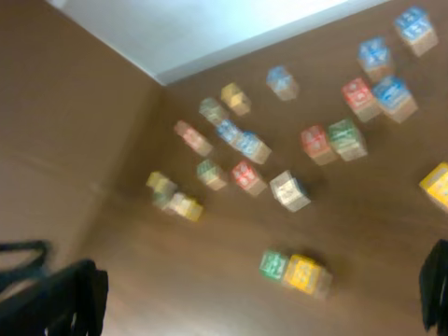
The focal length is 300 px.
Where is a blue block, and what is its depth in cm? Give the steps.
Position in the image: (391, 91)
Opposite edges: (381, 80), (400, 102)
Size in the image = sqrt((400 - 381)^2 + (102 - 80)^2) = 29 px
Physical size ≈ 3.6 cm
Depth = focal length * physical size / size in the image = 300 * 3.6 / 29 = 37.2 cm
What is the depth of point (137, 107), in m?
1.017
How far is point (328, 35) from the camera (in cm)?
54.8
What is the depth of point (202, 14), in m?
0.699
